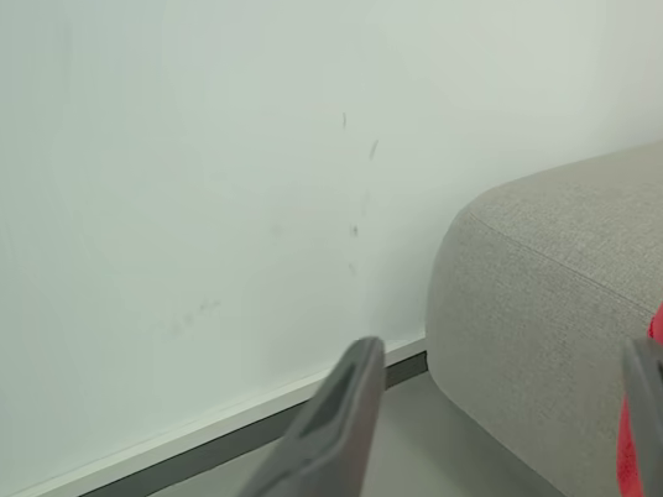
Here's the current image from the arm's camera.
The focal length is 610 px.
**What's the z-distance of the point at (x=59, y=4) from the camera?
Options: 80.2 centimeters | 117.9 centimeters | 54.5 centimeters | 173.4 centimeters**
54.5 centimeters

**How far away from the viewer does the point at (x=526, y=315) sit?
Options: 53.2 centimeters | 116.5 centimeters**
53.2 centimeters

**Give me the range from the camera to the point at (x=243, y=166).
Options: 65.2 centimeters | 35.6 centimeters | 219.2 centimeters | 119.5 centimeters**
65.2 centimeters

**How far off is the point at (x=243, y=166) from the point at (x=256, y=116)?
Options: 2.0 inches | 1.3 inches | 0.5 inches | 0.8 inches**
2.0 inches

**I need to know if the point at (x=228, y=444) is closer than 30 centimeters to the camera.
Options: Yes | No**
No

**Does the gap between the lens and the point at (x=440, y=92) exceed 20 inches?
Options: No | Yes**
Yes

